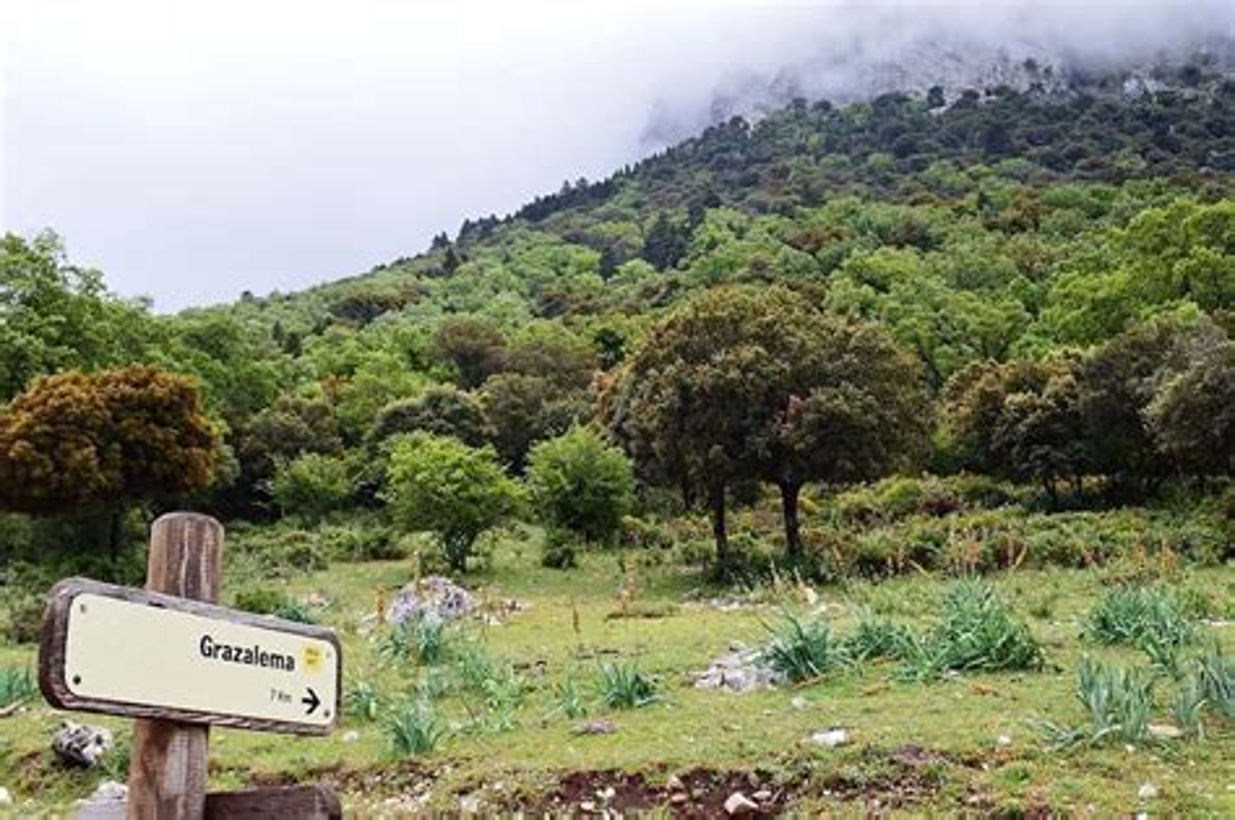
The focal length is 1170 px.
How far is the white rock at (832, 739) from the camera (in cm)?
771.7
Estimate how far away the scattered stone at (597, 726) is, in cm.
891.4
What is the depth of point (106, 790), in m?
8.680
